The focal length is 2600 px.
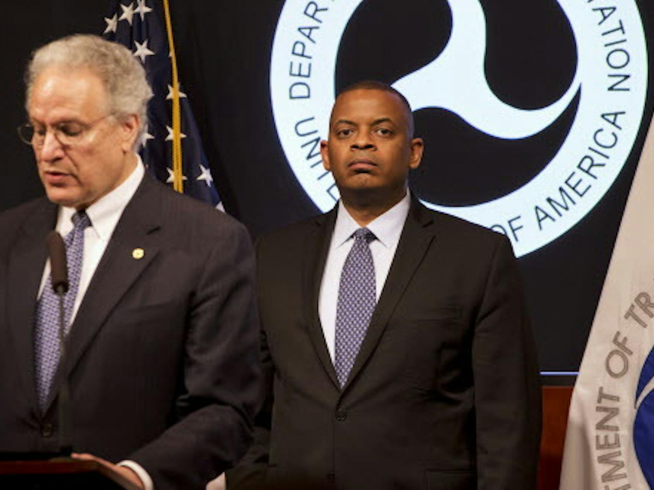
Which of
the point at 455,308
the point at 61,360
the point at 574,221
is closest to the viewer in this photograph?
the point at 61,360

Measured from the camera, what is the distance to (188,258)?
5.11 meters

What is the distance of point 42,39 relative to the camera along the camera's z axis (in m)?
10.6

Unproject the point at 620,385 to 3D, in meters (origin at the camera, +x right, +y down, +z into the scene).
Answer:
(0.90, 0.43, 7.92)

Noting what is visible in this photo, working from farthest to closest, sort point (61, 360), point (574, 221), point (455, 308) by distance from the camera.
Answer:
point (574, 221)
point (455, 308)
point (61, 360)

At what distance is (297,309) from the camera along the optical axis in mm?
7166

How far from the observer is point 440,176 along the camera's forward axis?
384 inches

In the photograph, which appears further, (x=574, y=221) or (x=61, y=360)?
(x=574, y=221)

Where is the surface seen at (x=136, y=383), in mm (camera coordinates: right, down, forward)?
(-364, 264, 4972)

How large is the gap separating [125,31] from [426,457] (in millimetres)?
3482

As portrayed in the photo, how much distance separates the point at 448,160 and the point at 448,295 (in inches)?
111

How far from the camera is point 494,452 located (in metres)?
6.86

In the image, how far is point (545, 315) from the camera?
9.54 m

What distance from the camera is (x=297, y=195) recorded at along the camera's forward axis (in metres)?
10.1

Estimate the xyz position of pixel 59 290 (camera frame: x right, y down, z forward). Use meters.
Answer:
(-0.47, 0.08, 4.56)

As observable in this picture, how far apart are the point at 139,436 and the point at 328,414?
6.17ft

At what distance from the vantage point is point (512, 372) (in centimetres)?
696

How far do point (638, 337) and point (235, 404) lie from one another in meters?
3.10

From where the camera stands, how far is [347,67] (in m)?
9.97

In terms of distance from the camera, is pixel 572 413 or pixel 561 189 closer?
pixel 572 413

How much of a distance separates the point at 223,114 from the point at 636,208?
2.65 m

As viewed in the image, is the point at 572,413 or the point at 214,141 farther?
the point at 214,141

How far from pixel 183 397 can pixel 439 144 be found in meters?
4.79
